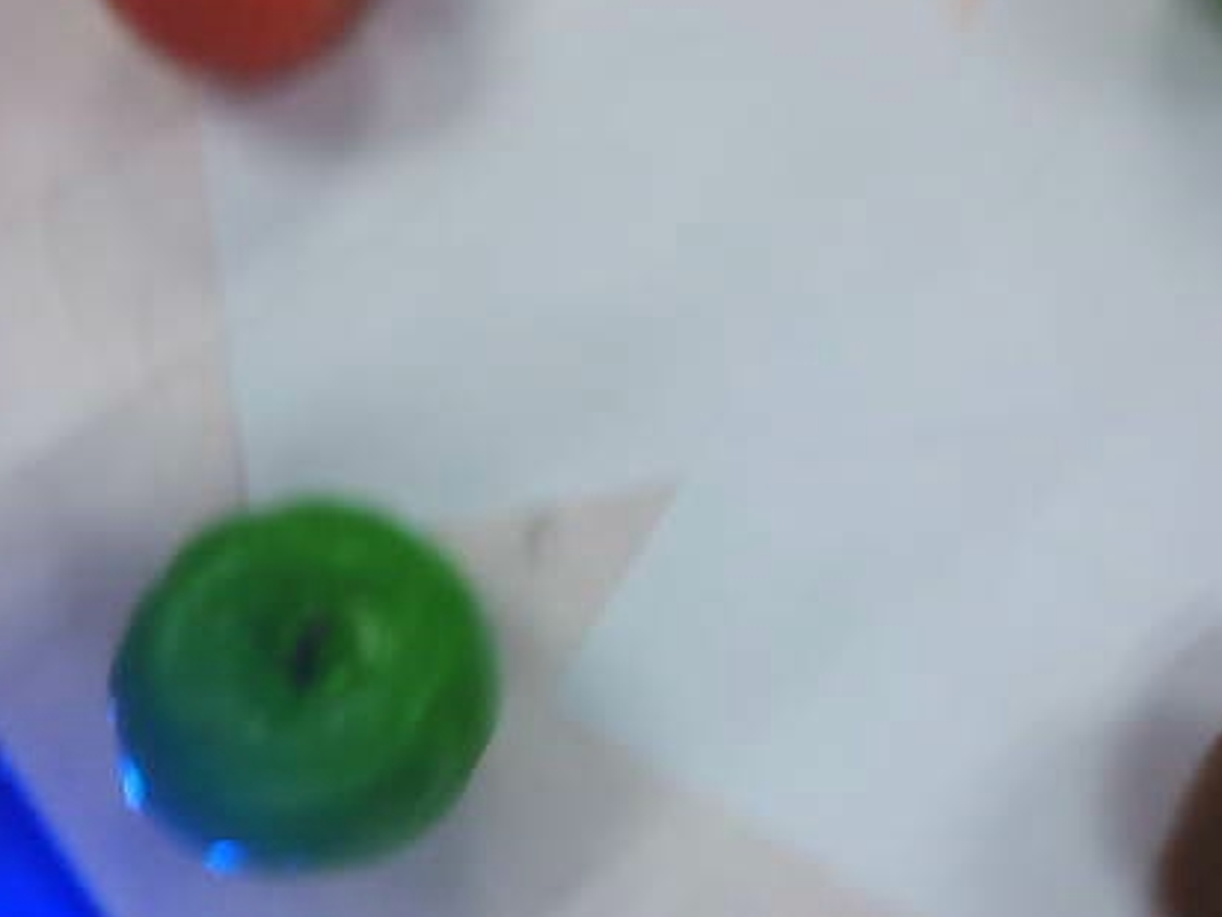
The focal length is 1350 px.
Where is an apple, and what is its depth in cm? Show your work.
Pixel: (306, 689)
Edge pixels: (118, 716), (493, 653)
Apparent size = sqrt((493 - 118)**2 + (716 - 653)**2) = 380 px
Real size ~ 7.5 cm
Depth = focal length * real size / apparent size = 1350 * 7.5 / 380 = 26.6 cm
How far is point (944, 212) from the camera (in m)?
0.357
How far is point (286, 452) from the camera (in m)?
0.347
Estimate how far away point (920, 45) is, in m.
0.372
